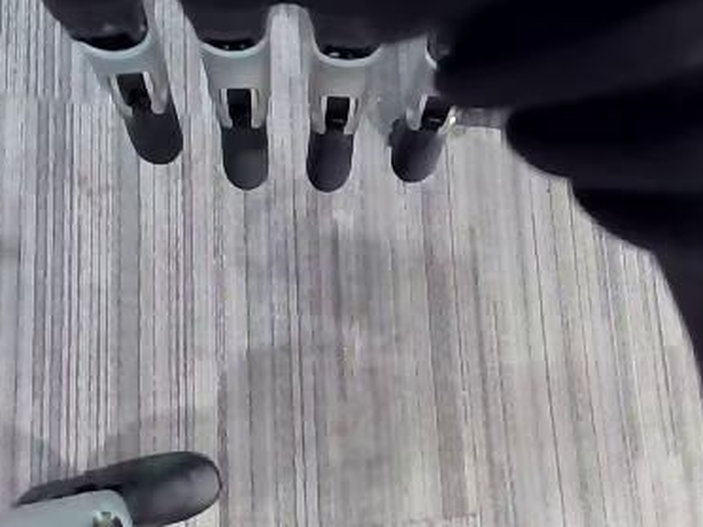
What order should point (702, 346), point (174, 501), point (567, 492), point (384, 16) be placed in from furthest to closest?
point (567, 492) → point (174, 501) → point (702, 346) → point (384, 16)

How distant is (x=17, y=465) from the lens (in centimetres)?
52.1

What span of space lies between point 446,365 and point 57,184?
0.469 m

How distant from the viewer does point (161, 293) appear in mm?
595

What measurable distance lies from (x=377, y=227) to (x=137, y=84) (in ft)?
1.859

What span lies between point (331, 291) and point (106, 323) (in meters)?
0.242

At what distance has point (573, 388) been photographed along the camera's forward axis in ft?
2.431

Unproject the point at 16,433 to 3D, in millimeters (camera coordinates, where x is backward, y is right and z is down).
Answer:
(-525, -320, 162)

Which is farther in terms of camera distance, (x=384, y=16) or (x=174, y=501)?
(x=174, y=501)

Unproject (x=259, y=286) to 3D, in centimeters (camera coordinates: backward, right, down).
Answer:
(-63.1, -9.9, 2.5)

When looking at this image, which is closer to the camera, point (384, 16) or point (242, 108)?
point (384, 16)

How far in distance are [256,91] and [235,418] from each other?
49.6 centimetres

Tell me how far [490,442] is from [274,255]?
0.326 m

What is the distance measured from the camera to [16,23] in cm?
61.2

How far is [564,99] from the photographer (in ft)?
0.237

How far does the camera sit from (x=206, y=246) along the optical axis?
24.49 inches

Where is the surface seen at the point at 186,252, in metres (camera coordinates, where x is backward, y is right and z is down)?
(-0.614, -0.176, -0.012)

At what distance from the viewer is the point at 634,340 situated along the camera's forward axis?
796 mm

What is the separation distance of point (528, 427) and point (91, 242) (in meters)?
0.532

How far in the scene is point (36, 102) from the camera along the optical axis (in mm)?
601

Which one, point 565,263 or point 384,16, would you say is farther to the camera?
point 565,263

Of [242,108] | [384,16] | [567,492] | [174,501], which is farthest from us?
[567,492]

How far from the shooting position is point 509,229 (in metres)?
0.758
